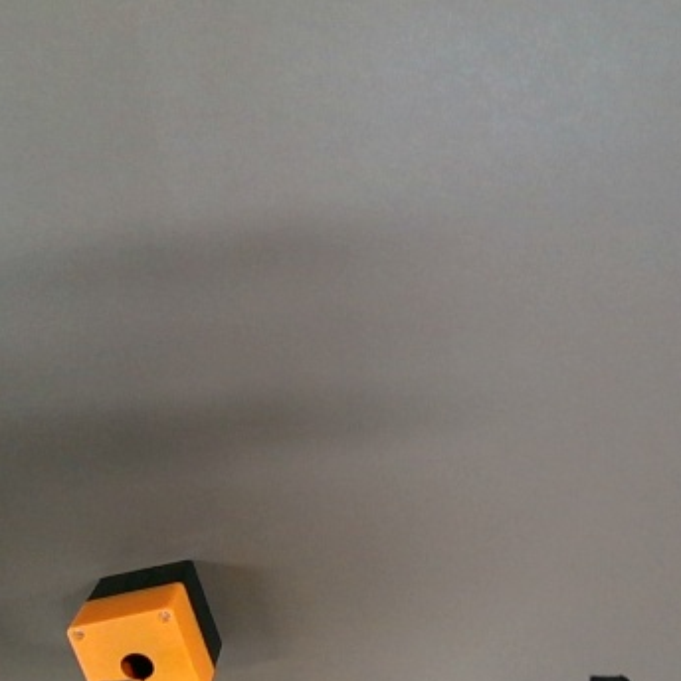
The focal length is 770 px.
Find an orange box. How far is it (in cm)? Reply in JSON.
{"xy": [143, 630], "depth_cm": 49.9}
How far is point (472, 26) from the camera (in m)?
0.446
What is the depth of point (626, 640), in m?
0.589
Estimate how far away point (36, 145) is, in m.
0.458
